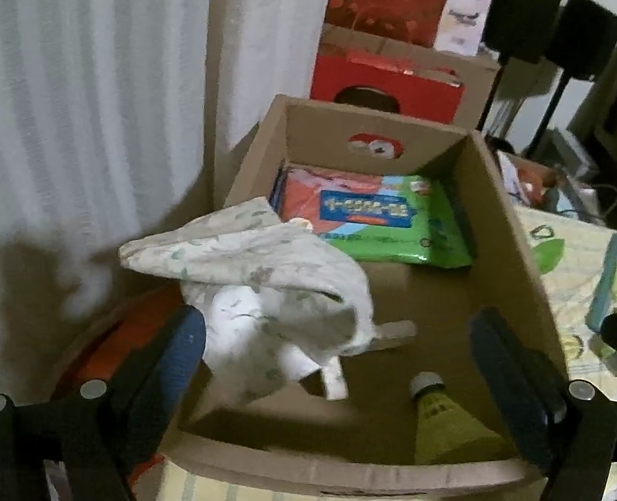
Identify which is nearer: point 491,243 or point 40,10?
point 40,10

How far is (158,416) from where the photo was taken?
8.4 centimetres

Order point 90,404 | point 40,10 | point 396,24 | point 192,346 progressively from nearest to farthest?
point 90,404, point 192,346, point 40,10, point 396,24

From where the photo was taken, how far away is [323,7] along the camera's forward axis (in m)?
0.431

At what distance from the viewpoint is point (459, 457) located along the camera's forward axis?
198 millimetres

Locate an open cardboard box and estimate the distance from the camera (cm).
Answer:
(521, 279), 26.2 cm

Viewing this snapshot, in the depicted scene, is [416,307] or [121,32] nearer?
[121,32]

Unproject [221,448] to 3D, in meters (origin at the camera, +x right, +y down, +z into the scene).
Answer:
(-0.042, 0.095, 0.163)

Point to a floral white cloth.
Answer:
[272,292]

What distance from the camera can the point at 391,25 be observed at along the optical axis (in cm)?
62.0

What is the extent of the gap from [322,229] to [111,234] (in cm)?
24.2

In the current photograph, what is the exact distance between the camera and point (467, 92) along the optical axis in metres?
0.679

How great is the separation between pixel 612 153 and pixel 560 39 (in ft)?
1.178

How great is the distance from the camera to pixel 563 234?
0.447 meters

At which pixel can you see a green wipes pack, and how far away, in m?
(378, 217), 0.386 m

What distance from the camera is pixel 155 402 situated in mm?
84

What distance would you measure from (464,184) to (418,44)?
412 millimetres

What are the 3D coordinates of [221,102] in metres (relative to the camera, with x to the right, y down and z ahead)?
(-0.086, -0.141, 0.347)

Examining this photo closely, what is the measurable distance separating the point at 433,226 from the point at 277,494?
0.293 m

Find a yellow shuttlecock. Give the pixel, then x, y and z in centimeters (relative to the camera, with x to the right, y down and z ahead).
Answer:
(440, 416), at (8.7, 11.5, 23.3)

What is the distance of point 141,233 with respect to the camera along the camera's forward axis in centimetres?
44.8
